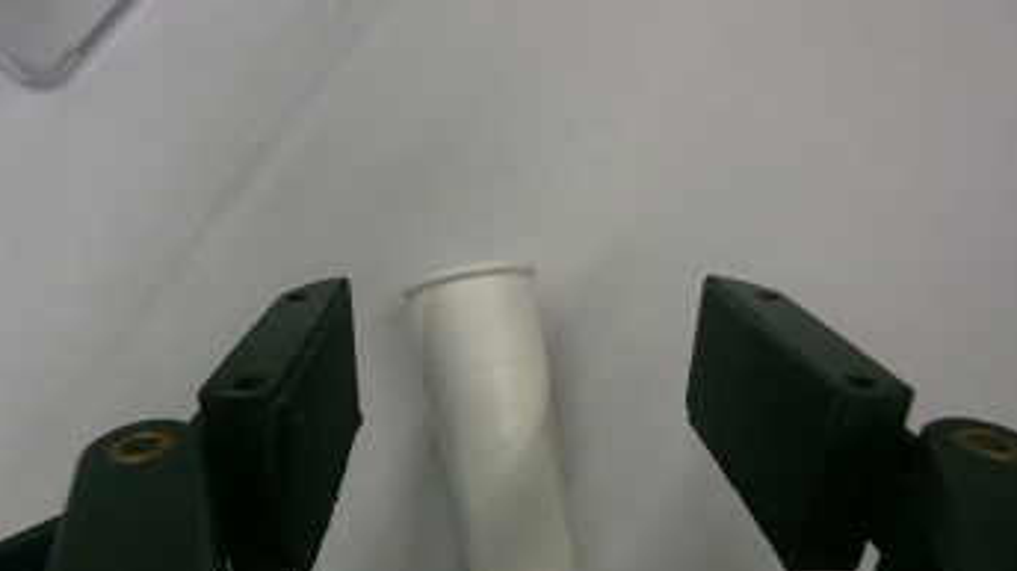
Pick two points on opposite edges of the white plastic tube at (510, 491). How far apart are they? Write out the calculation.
Real span ≈ 1.9 cm
Edges: (457, 500), (562, 483)
Span in pixels = √((562 − 457)² + (500 − 483)²) = 106 px
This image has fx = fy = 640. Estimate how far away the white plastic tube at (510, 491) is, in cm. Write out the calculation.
Distance from the camera = focal length × real span / span in pixels = 640 × 1.9 / 106 = 11.5 cm
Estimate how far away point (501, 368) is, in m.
0.11
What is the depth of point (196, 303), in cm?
13.7
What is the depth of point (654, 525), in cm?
13.2
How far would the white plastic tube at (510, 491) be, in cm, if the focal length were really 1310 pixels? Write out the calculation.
Distance from the camera = focal length × real span / span in pixels = 1310 × 1.9 / 106 = 23.5 cm
